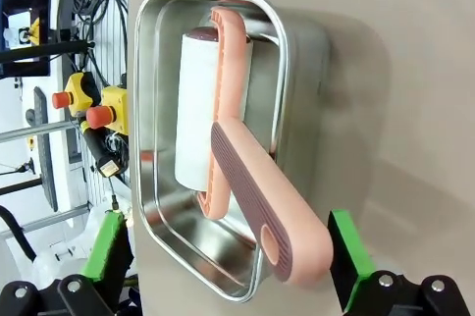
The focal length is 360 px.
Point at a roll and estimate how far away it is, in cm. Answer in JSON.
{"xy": [200, 47], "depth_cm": 20.3}
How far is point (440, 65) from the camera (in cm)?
15.2
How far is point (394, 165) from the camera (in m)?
0.180
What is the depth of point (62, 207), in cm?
104.5
